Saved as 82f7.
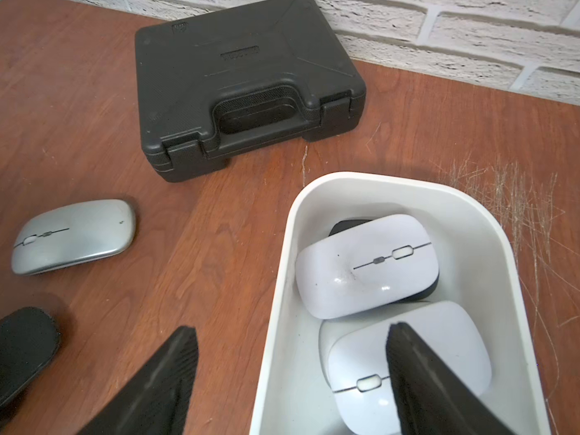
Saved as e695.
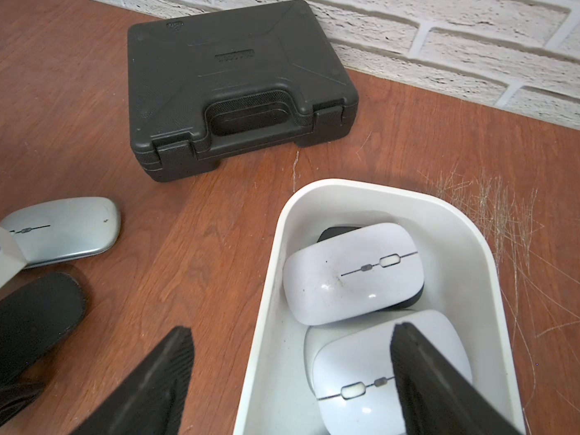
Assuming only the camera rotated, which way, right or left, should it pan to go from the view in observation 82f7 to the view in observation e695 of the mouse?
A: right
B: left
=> B
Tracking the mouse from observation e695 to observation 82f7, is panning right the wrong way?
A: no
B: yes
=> B
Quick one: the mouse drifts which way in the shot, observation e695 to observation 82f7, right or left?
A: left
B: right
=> A
